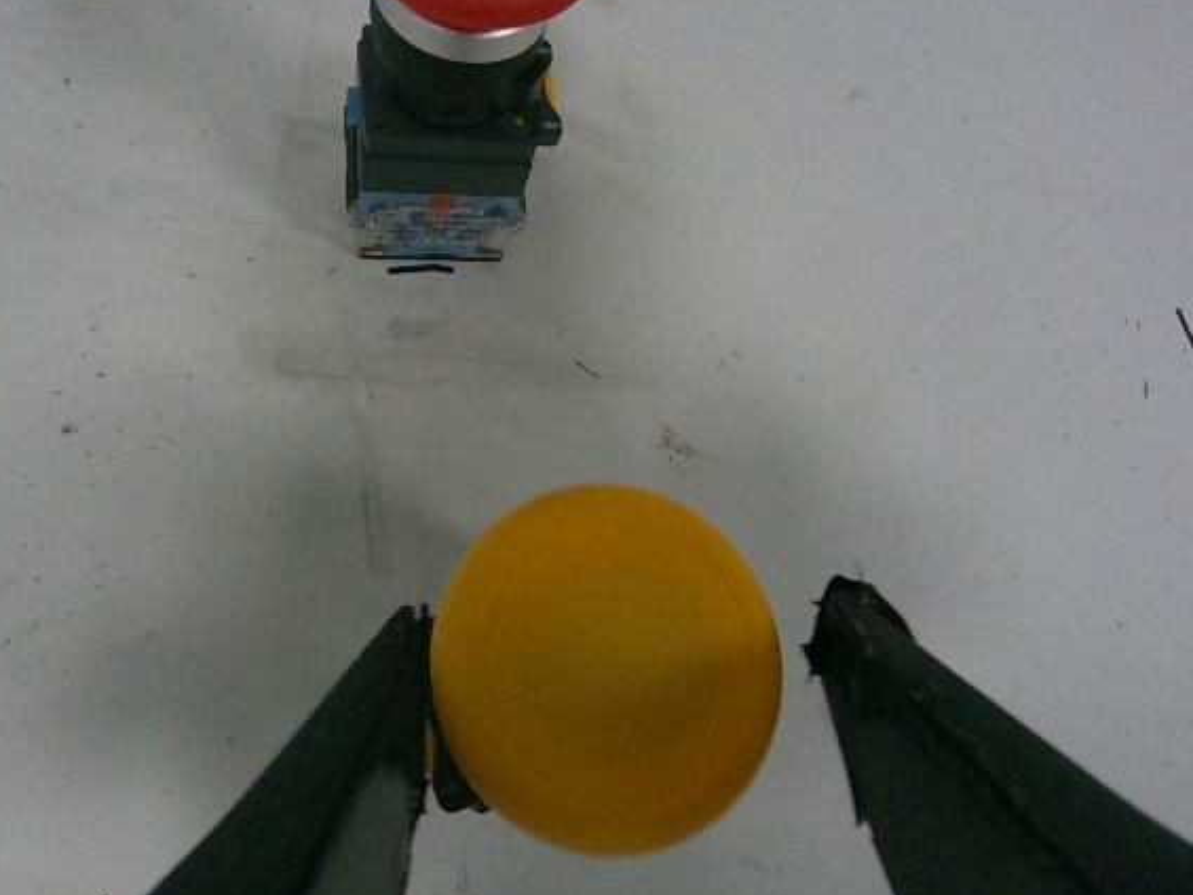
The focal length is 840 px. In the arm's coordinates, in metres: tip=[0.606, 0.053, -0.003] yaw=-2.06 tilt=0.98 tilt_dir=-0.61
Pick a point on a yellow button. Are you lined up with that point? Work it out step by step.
Yellow button: at (607, 665)
Going straight down, the gripper lands at: (585, 614)
Error right in the image ≈ 0.000 m
Error up in the image ≈ -0.008 m
Image right, in the arm's axes = (cos(yaw), sin(yaw)) = (cos(-2.06), sin(-2.06)) = (-0.470, -0.883)
Image up, in the arm's axes = (-sin(yaw), cos(yaw)) = (0.883, -0.470)
Move = error right * image right + error up * image up = 0.000 * (-0.470, -0.883) + (-0.008) * (0.883, -0.470) = (-0.007, 0.004) m
Goal = tip + move = (0.606, 0.053) + (-0.007, 0.004) = (0.599, 0.057) m
Distance to move = sqrt((-0.007)^2 + 0.004^2) = 0.008 m
Lined up (within 0.02 m)? 0.008 < 0.02, so yes
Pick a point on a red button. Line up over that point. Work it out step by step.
Red button: at (452, 79)
Going straight down, the gripper lands at: (585, 614)
Error right in the image ≈ -0.019 m
Error up in the image ≈ 0.087 m
Image right, in the arm's axes = (cos(yaw), sin(yaw)) = (cos(-2.06), sin(-2.06)) = (-0.470, -0.883)
Image up, in the arm's axes = (-sin(yaw), cos(yaw)) = (0.883, -0.470)
Move = error right * image right + error up * image up = -0.019 * (-0.470, -0.883) + 0.087 * (0.883, -0.470) = (0.086, -0.024) m
Goal = tip + move = (0.606, 0.053) + (0.086, -0.024) = (0.692, 0.029) m
Distance to move = sqrt(0.086^2 + (-0.024)^2) = 0.089 m
Lined up to begin with (within 0.02 m)? 0.089 >= 0.02, so no
